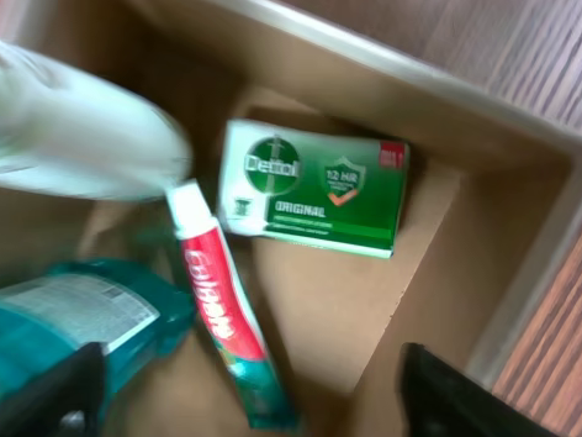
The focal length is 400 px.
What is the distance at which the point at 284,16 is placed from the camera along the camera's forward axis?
11.5cm

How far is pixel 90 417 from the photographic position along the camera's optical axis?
0.083 metres

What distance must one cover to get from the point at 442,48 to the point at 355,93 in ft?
0.298

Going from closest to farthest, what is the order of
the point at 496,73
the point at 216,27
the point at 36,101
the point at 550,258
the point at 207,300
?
the point at 36,101, the point at 550,258, the point at 216,27, the point at 207,300, the point at 496,73

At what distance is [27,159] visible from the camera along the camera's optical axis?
0.285ft

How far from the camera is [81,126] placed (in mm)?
98

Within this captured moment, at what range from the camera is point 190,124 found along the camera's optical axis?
0.722 feet

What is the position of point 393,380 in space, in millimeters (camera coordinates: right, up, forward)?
(45, -72, 182)

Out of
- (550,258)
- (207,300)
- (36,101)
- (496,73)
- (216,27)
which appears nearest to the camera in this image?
(36,101)

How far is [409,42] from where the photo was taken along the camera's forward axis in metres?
0.214

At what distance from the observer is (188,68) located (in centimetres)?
21.8

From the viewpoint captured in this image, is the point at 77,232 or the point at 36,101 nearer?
the point at 36,101

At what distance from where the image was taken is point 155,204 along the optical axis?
224mm

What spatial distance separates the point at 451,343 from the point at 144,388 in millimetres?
179

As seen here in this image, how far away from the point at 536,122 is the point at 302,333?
15.4 cm

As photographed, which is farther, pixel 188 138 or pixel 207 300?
pixel 188 138

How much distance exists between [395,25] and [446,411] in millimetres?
195

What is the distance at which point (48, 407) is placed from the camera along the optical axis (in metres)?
0.066

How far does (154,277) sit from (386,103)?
0.490ft

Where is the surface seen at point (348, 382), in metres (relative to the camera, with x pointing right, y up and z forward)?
(0.031, -0.091, 0.224)

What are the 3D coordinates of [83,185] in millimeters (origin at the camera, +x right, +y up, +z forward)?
(-63, 10, 116)

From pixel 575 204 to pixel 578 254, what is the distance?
0.400 ft

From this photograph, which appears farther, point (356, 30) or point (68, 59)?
point (356, 30)
